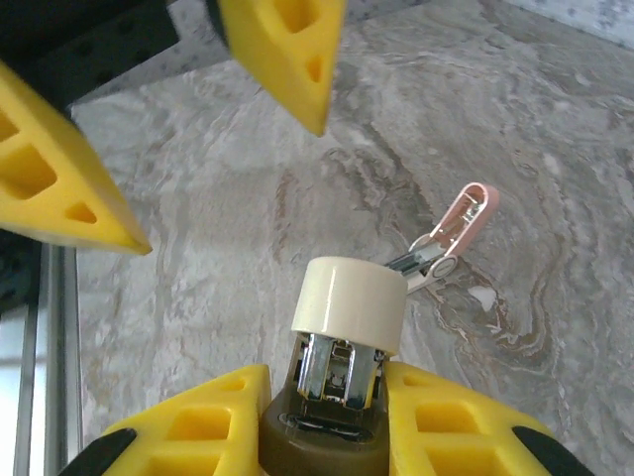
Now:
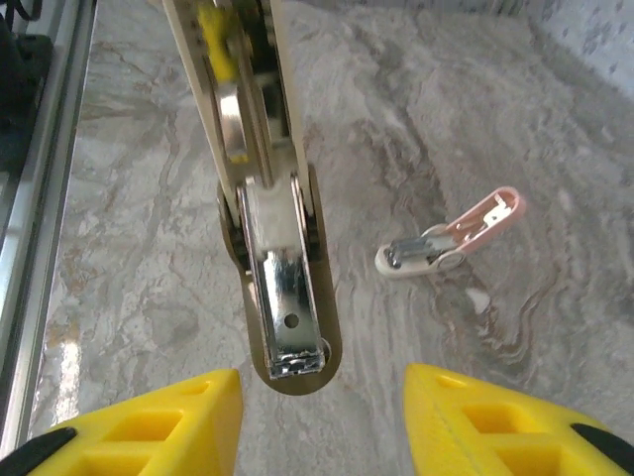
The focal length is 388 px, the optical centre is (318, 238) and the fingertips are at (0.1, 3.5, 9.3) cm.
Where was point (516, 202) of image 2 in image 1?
[486, 196]
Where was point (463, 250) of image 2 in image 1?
[451, 254]
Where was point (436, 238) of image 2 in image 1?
[423, 249]
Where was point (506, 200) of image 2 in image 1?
[476, 196]
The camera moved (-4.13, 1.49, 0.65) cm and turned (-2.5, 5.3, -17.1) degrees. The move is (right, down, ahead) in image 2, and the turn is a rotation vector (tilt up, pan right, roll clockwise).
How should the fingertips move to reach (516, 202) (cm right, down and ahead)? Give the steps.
Match in image 1: (486, 196)
Lens distortion: small
Without the rotation = (486, 196) rotated by (2.5, -5.3, 17.1) degrees = (453, 225)
Shift in x = 453 - 516 = -63 px
Pixels from centre = 453 - 318 = 135 px
Depth = (focal length × move right - pixels from centre × move ahead) / shift = (388 × (-4.13) - 135 × 0.65) / (-63) = (-1602.44 - 87.75) / (-63) = -1690.19 / (-63) = 26.8 cm
Right of the camera = (x - centre x) × depth / focal length = (516 - 318) × 26.8 / 388 = 13.7 cm
Down from the camera = (y - centre y) × depth / focal length = (202 - 238) × 26.8 / 388 = -2.5 cm
From the fingertips = (right, down, depth) - fingertips = (13.7, -2.5, 26.8) - (0.1, 3.5, 9.3) = (13.6, -6.0, 17.5) cm
Would closing now pinch that exact spot? no
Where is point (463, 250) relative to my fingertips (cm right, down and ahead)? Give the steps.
Match in image 1: (451, 254)
Lens distortion: small
Without the rotation = (451, 254) rotated by (2.5, -5.3, 17.1) degrees = (404, 269)
Shift in x = 404 - 463 = -59 px
Pixels from centre = 404 - 318 = 86 px
Depth = (focal length × move right - pixels from centre × move ahead) / shift = (388 × (-4.13) - 86 × 0.65) / (-59) = (-1602.44 - 55.9) / (-59) = -1658.34 / (-59) = 28.1 cm
Right of the camera = (x - centre x) × depth / focal length = (463 - 318) × 28.1 / 388 = 10.5 cm
Down from the camera = (y - centre y) × depth / focal length = (250 - 238) × 28.1 / 388 = 0.9 cm
From the fingertips = (right, down, depth) - fingertips = (10.5, 0.9, 28.1) - (0.1, 3.5, 9.3) = (10.4, -2.6, 18.8) cm
Would closing now pinch that exact spot? no
